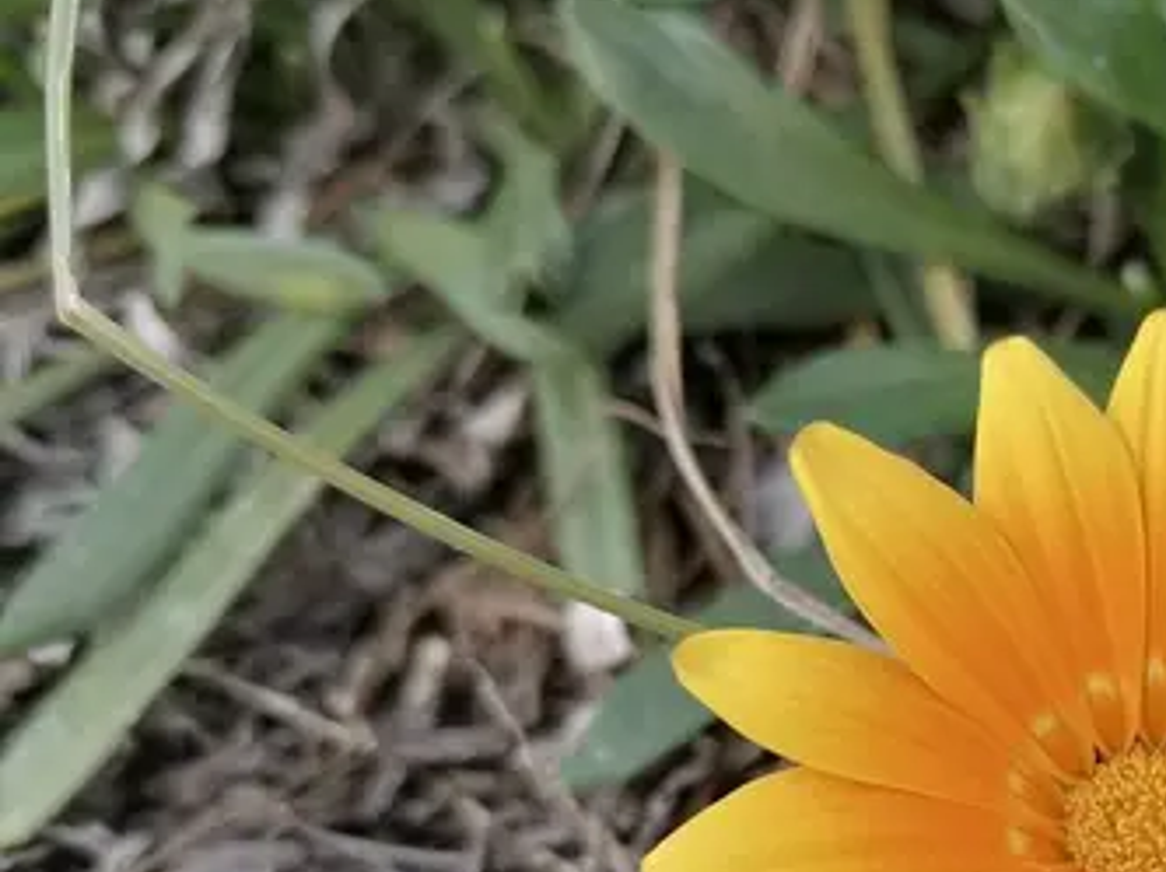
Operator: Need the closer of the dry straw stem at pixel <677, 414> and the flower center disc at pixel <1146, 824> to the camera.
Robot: The flower center disc
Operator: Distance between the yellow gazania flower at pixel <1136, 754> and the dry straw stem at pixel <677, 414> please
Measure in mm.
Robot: 78 millimeters
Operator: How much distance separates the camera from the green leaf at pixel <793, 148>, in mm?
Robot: 371 millimeters
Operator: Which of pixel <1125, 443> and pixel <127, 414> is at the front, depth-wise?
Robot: Pixel <1125, 443>
